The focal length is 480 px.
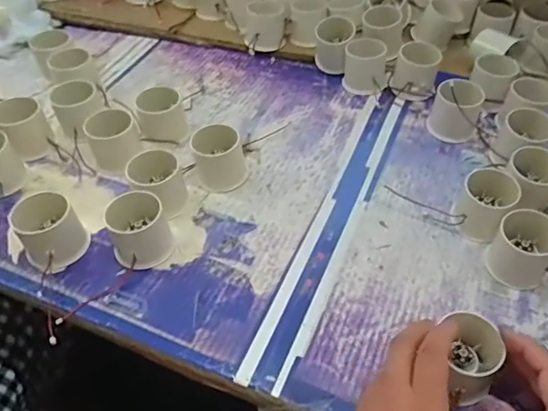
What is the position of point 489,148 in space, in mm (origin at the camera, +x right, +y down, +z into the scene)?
(240, -63, 523)

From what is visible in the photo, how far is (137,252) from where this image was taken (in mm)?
455

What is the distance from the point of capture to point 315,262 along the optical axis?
0.451 metres

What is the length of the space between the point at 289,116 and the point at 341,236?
0.187 meters

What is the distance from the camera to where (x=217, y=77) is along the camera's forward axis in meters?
0.660

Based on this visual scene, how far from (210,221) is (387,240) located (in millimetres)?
178

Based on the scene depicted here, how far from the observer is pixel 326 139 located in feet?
1.840

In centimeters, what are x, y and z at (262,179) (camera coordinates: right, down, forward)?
(-1.2, -2.9, 52.5)

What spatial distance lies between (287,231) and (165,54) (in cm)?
36.6

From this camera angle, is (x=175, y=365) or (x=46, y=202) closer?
(x=175, y=365)

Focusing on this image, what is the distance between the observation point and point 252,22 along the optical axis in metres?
0.663

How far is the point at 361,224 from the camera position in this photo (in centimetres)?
48.1

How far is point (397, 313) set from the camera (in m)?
0.414

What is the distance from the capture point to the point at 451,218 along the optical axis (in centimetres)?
46.9

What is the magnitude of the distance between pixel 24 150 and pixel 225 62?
280mm

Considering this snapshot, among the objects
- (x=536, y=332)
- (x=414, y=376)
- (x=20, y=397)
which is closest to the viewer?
(x=414, y=376)

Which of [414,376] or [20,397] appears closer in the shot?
[414,376]

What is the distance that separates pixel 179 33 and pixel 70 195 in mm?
306

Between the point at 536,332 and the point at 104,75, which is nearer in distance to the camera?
the point at 536,332

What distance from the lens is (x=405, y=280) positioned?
1.430 ft

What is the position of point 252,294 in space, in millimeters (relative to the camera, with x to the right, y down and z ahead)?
(-19, 80, 435)

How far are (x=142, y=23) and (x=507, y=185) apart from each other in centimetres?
55.9

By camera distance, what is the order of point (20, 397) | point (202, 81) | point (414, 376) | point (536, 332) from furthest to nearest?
point (202, 81) → point (20, 397) → point (536, 332) → point (414, 376)
